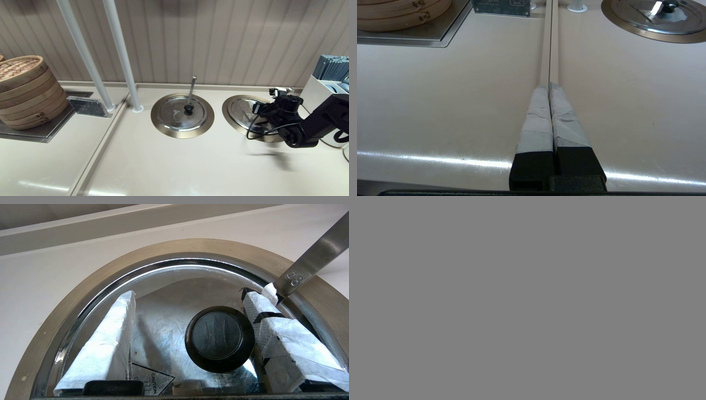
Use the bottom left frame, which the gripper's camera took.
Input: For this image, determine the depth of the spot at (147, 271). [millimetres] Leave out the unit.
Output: 194
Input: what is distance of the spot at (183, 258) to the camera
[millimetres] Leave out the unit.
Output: 193
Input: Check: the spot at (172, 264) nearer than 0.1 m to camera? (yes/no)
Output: No
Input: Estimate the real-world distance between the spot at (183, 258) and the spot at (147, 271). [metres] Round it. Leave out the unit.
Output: 0.04
